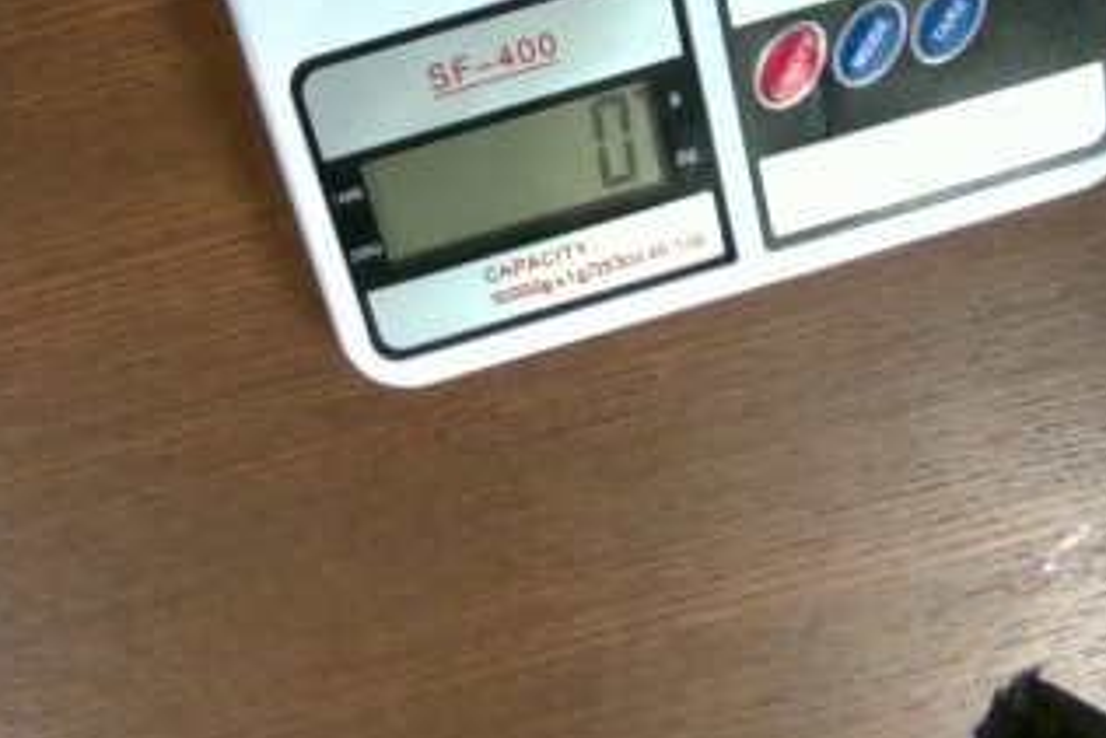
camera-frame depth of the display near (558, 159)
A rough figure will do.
20 centimetres
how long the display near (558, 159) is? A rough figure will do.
5 centimetres
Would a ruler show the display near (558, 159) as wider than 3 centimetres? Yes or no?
no
